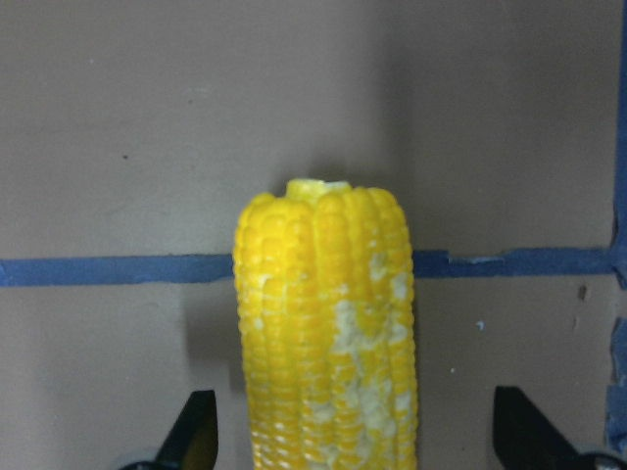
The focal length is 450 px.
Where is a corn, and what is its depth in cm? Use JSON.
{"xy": [323, 252], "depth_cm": 11.3}
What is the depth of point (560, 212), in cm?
15.6
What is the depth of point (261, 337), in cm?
12.0
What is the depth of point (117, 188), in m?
0.157
